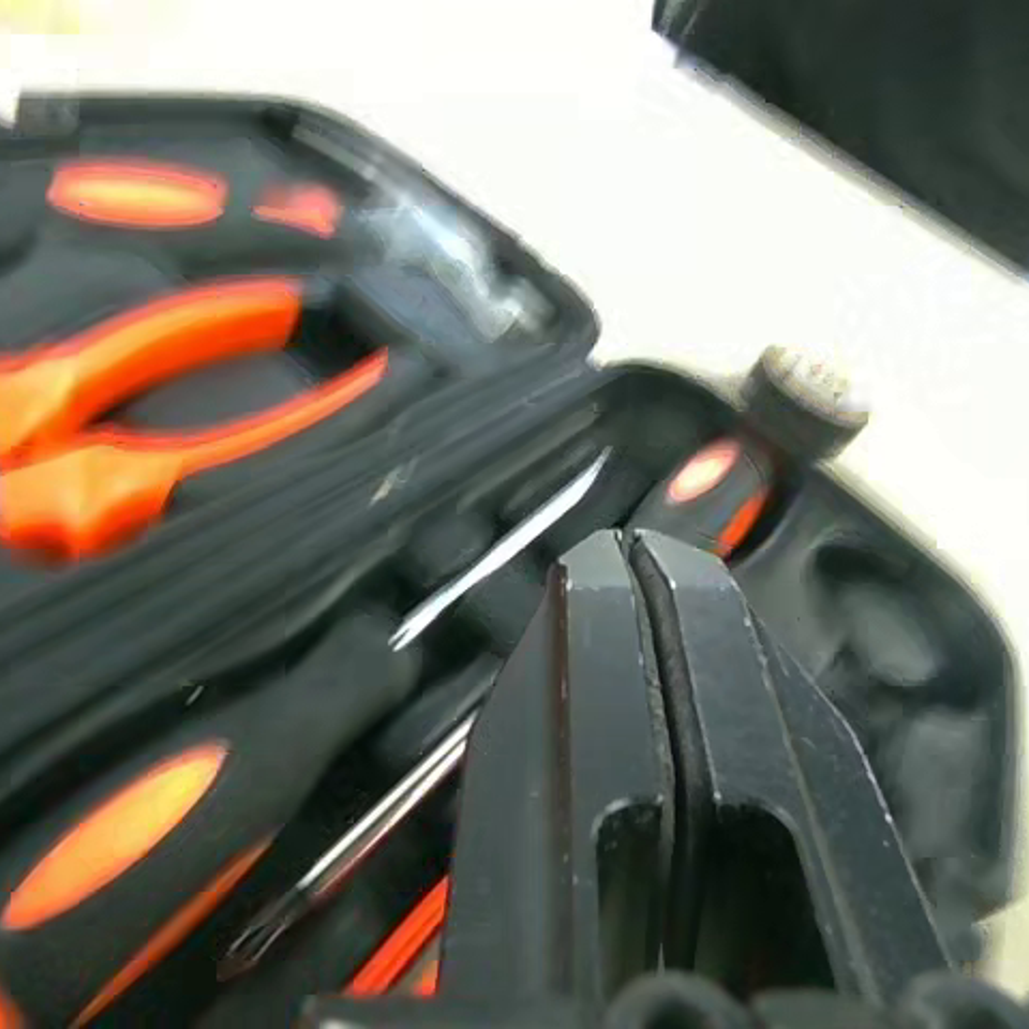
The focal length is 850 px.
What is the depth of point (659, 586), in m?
0.079
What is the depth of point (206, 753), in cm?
11.6
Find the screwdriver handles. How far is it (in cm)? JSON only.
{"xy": [112, 839], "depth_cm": 10.3}
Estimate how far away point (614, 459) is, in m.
0.214
